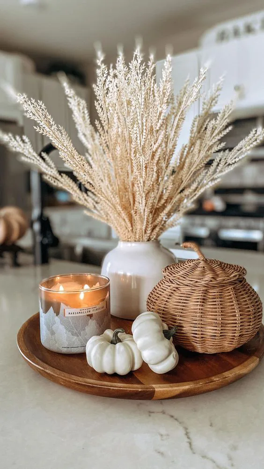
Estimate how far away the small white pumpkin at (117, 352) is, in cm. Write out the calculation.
Edges: (85, 352), (140, 352)
True span ≈ 6.8 cm
Span in pixels = 140 - 85 = 55 px
Focal length ≈ 360 px
Distance = focal length * true span / span in pixels = 360 * 6.8 / 55 = 44.5 cm
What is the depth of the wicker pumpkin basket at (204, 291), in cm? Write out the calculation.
Edges: (162, 270), (259, 328)
True span ≈ 15.2 cm
Span in pixels = sqrt((259 - 162)^2 + (328 - 270)^2) = 113 px
Distance = focal length * true span / span in pixels = 360 * 15.2 / 113 = 48.4 cm
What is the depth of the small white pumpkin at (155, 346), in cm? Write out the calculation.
Edges: (141, 313), (167, 371)
True span ≈ 7.8 cm
Span in pixels = sqrt((167 - 141)^2 + (371 - 313)^2) = 64 px
Distance = focal length * true span / span in pixels = 360 * 7.8 / 64 = 43.9 cm
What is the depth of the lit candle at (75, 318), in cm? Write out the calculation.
Edges: (76, 273), (75, 353)
True span ≈ 11.1 cm
Span in pixels = sqrt((76 - 75)^2 + (353 - 273)^2) = 80 px
Distance = focal length * true span / span in pixels = 360 * 11.1 / 80 = 50.0 cm
